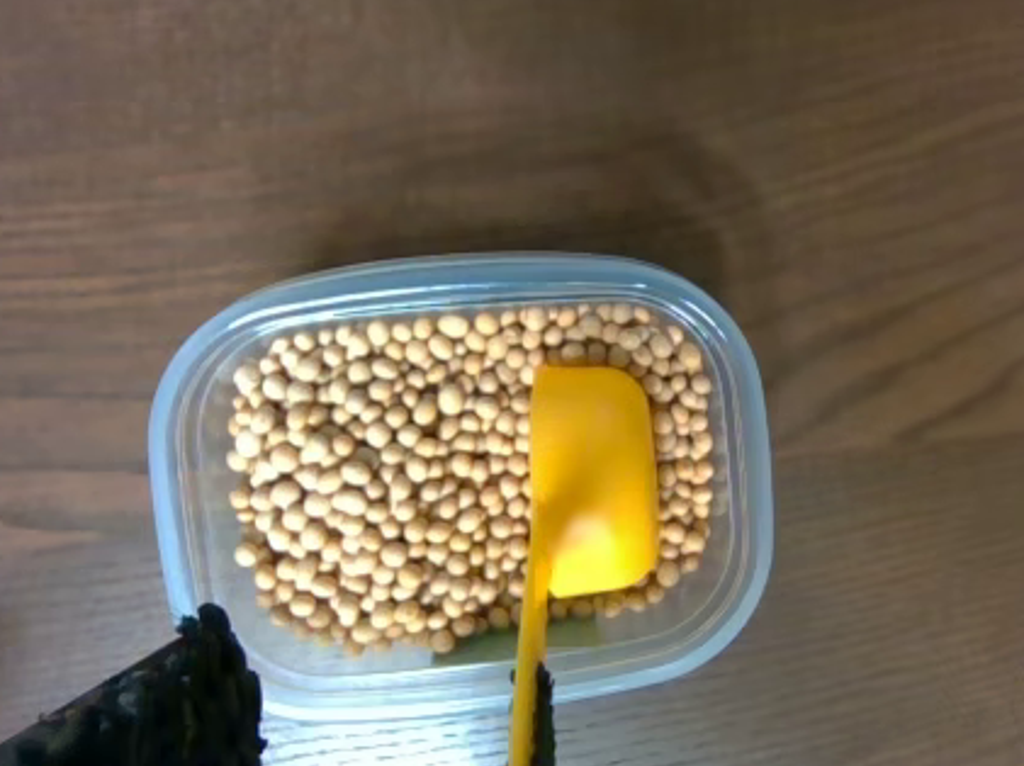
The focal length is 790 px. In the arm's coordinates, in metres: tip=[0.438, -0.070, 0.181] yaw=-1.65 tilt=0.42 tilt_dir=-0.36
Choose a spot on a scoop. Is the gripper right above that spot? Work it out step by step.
Scoop: pixel (589, 434)
Where the gripper would land: (565, 503)
Offset right in the image ≈ 0.007 m
Offset up in the image ≈ 0.018 m
Image right, in the arm's axes = (cos(yaw), sin(yaw)) = (cos(-1.65), sin(-1.65)) = (-0.079, -0.997)
Image up, in the arm's axes = (-sin(yaw), cos(yaw)) = (0.997, -0.079)
Move = offset right × image right + offset up × image up = 0.007 × (-0.079, -0.997) + 0.018 × (0.997, -0.079) = (0.017, -0.008) m
New position = tip + move = (0.438, -0.070) + (0.017, -0.008) = (0.455, -0.078) m
Distance to move = √(0.017² + (-0.008)²) = 0.019 m
Lined up (within 0.02 m)? 0.019 < 0.02, so yes
